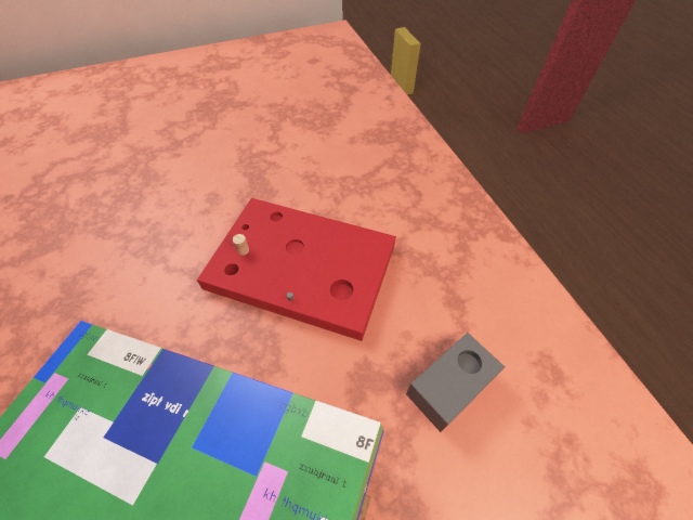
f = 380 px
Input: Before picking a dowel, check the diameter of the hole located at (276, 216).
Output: ~0.5 in
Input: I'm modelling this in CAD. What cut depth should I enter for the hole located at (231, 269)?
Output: ~0.5 in
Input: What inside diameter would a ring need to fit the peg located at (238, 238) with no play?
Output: ~0.4 in
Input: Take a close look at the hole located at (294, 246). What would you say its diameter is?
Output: ~0.7 in
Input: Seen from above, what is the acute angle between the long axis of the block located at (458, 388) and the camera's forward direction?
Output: ~50°
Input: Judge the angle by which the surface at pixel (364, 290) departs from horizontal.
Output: ~0°
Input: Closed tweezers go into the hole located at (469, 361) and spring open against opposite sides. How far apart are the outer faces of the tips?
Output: ~0.7 in
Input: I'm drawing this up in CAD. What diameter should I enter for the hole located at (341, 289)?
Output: ~0.8 in
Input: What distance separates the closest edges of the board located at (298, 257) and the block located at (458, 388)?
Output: ~2.2 in
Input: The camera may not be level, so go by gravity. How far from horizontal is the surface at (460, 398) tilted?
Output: ~0°
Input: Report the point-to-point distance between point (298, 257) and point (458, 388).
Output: ~6.9 in
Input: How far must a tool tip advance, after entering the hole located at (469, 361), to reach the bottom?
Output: ~0.3 in
